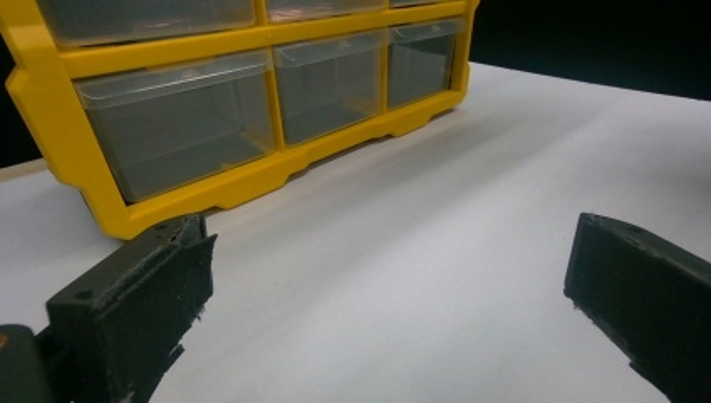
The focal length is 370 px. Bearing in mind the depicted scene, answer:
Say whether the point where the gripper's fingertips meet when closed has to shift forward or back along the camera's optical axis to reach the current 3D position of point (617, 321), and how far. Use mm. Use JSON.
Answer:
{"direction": "back", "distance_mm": 40}

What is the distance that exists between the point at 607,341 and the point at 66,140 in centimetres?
29.8

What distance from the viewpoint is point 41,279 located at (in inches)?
8.67

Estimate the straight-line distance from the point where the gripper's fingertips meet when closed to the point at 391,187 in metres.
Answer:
0.19

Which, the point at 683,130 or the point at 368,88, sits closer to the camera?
the point at 368,88

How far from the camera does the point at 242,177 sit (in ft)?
0.90

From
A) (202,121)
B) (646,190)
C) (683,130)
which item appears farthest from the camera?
(683,130)

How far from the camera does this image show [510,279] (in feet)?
0.71

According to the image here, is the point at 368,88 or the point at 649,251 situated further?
the point at 368,88

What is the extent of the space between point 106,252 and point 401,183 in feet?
0.72

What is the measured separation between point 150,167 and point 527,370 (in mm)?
249

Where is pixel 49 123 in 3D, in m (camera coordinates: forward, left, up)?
(0.183, 0.155, 0.040)

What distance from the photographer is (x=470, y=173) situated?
1.045 feet

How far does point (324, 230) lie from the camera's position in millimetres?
256

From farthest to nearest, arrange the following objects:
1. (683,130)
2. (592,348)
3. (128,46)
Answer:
(683,130) > (128,46) > (592,348)

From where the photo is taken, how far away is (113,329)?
60 millimetres

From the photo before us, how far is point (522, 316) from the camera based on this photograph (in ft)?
0.64

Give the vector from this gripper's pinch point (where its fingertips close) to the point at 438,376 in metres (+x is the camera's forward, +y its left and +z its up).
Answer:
(0.054, -0.029, -0.073)

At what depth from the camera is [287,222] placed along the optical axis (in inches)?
10.40

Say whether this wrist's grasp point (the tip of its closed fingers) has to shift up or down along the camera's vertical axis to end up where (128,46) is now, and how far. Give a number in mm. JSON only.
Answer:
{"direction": "up", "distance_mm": 93}

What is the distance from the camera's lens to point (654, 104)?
45.3 centimetres

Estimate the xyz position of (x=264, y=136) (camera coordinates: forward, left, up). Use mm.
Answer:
(289, 72, 51)

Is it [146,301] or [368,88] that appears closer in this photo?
[146,301]

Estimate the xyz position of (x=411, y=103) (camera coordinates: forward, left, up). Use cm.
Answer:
(39.8, -6.1, 10.8)

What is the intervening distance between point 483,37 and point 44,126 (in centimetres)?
66.7

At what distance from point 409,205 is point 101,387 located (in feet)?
0.78

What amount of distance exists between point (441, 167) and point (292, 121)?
0.14 m
